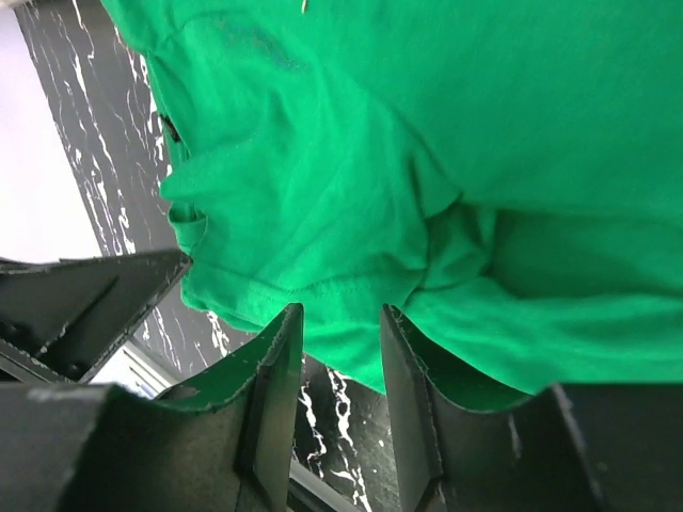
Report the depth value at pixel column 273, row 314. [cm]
Approximately 20.2 cm
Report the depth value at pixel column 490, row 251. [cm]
Approximately 14.5 cm
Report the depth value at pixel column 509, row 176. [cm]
Approximately 12.5 cm
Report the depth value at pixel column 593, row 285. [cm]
Approximately 12.8 cm
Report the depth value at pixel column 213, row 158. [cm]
Approximately 20.5 cm
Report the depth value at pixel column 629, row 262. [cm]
Approximately 12.0 cm
